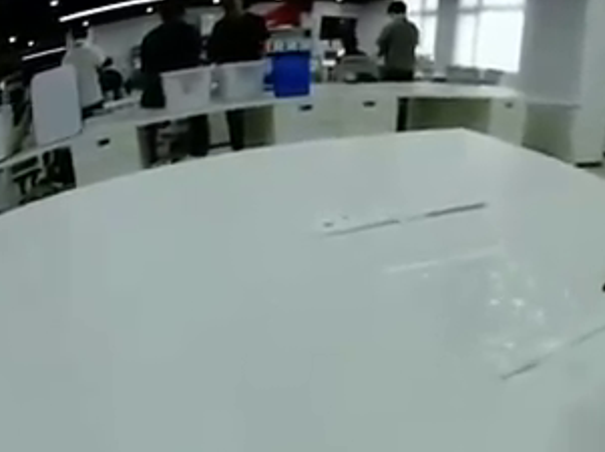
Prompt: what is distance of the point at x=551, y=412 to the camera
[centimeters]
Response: 25.1 centimetres.

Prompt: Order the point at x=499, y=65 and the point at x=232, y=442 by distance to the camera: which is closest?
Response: The point at x=232, y=442.

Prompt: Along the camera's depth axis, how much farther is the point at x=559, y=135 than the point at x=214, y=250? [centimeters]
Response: 336.2 centimetres.

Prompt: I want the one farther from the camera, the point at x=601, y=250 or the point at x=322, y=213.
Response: The point at x=322, y=213.

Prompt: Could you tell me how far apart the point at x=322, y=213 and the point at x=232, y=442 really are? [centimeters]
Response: 42.0 centimetres.

